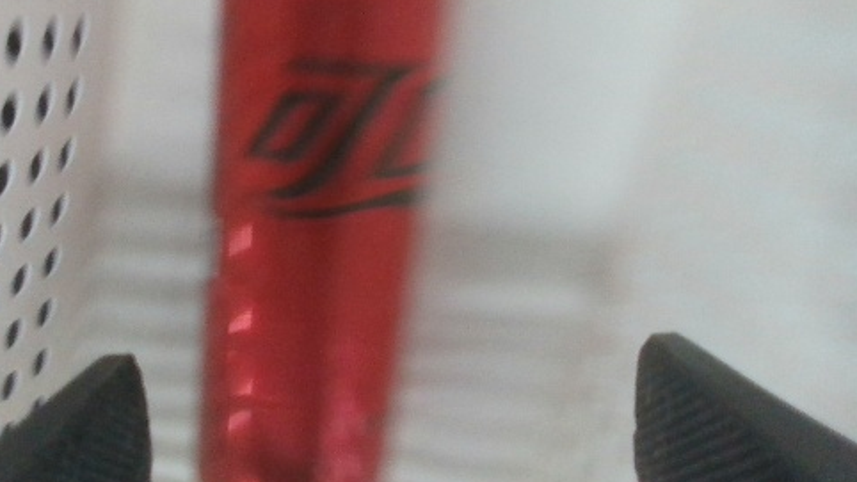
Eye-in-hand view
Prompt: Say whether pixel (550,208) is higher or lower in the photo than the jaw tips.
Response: higher

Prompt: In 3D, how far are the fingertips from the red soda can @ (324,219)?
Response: 3.2 in

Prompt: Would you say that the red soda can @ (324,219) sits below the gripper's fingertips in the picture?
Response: no

